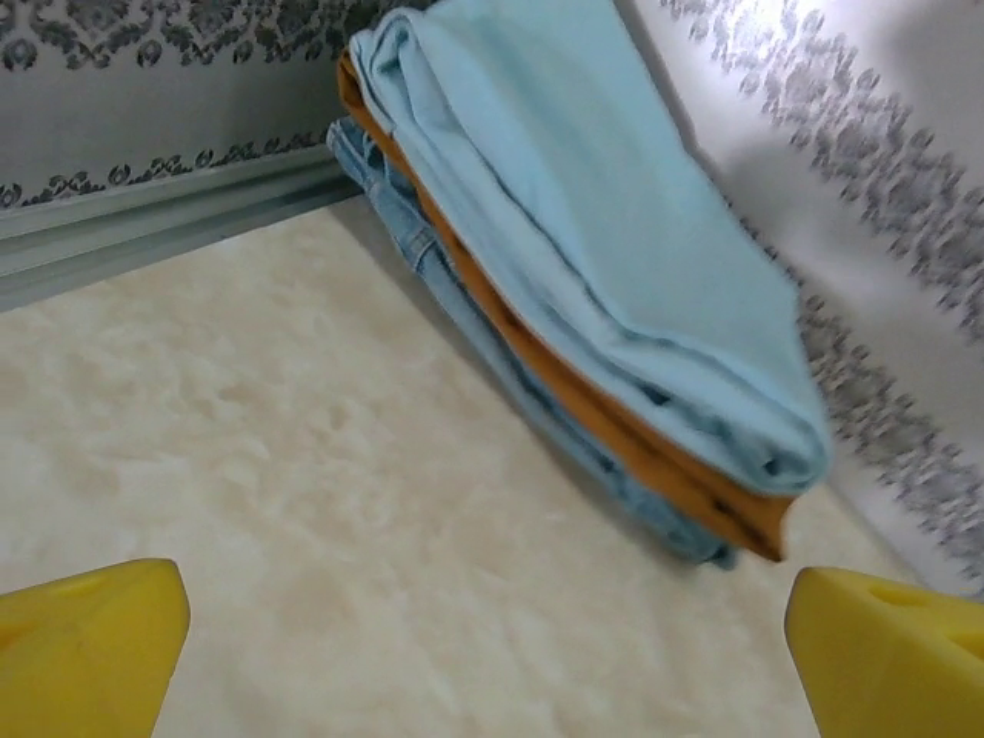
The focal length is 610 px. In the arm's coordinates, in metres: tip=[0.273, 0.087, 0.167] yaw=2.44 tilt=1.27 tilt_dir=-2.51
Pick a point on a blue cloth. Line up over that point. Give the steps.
Blue cloth: at (525, 162)
Where the gripper would land: below the picture
Offset right in the picture ~ 0.050 m
Offset up in the picture ~ 0.241 m
Picture right, in the arm's axes = (cos(yaw), sin(yaw)) = (cos(2.44), sin(2.44)) = (-0.764, 0.645)
Picture up, in the arm's axes = (-sin(yaw), cos(yaw)) = (-0.645, -0.764)
Move = offset right * picture right + offset up * picture up = 0.050 * (-0.764, 0.645) + 0.241 * (-0.645, -0.764) = (-0.194, -0.152) m
New position = tip + move = (0.273, 0.087) + (-0.194, -0.152) = (0.079, -0.065) m
Distance to move = sqrt((-0.194)**2 + (-0.152)**2) = 0.246 m
Lined up before moving (within 0.02 m)? 0.246 >= 0.02, so no
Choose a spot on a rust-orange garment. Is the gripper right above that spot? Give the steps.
Rust-orange garment: at (746, 518)
Where the gripper would land: below the picture
Offset right in the picture ~ 0.230 m
Offset up in the picture ~ 0.122 m
Picture right, in the arm's axes = (cos(yaw), sin(yaw)) = (cos(2.44), sin(2.44)) = (-0.764, 0.645)
Picture up, in the arm's axes = (-sin(yaw), cos(yaw)) = (-0.645, -0.764)
Move = offset right * picture right + offset up * picture up = 0.230 * (-0.764, 0.645) + 0.122 * (-0.645, -0.764) = (-0.254, 0.055) m
New position = tip + move = (0.273, 0.087) + (-0.254, 0.055) = (0.019, 0.142) m
Distance to move = sqrt((-0.254)**2 + 0.055**2) = 0.260 m
Lined up (within 0.02 m)? 0.260 >= 0.02, so no
